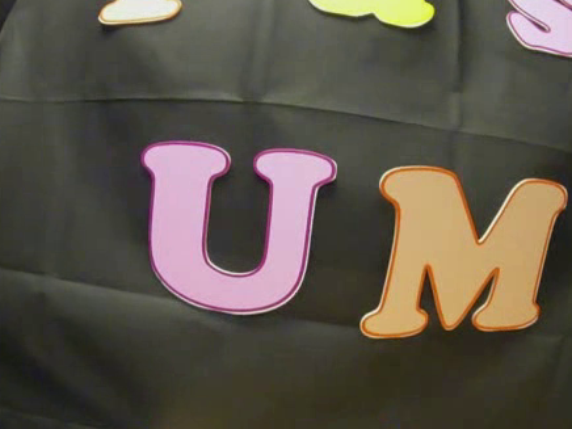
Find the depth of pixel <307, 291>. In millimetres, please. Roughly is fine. 606
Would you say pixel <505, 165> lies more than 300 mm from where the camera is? yep
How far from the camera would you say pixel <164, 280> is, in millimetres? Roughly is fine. 626
